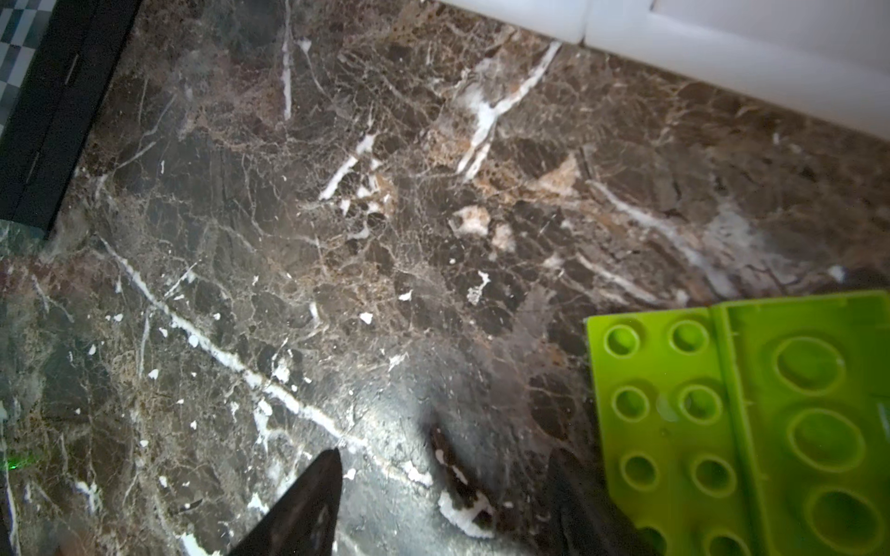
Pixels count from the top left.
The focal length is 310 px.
Q: Move the jaws to point at the loose lime green brick at (742, 422): how far each way?
A: 7.6 centimetres right, then 2.5 centimetres up
